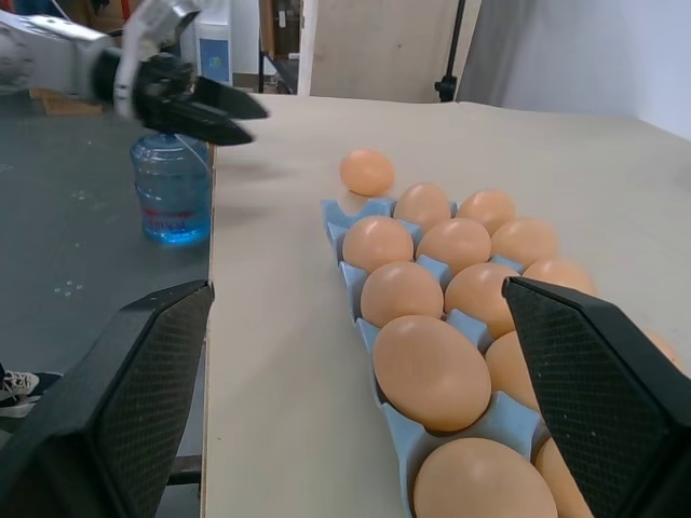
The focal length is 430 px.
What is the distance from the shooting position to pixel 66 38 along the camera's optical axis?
1.004ft

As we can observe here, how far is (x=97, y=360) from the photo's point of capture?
0.063 m

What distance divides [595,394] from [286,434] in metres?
0.148

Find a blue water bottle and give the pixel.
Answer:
(174, 190)

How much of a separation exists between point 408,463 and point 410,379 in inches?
1.18

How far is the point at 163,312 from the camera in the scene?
7.5 centimetres

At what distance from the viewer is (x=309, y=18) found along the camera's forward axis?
110.2cm

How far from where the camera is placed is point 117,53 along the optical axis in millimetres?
318

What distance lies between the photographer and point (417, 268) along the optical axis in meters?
0.220

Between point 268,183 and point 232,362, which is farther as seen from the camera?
point 268,183

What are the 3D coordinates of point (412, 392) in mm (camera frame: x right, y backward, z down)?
(28, -163, 52)

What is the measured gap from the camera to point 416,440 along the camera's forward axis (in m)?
0.153

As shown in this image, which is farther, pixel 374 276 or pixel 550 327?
pixel 374 276

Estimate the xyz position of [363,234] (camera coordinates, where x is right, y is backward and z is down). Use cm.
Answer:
(1.3, -24.7, -1.3)

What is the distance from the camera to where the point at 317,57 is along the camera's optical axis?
3.777ft

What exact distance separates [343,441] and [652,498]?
0.145 m

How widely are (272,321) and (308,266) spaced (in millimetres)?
62

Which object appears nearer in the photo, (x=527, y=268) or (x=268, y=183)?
(x=527, y=268)
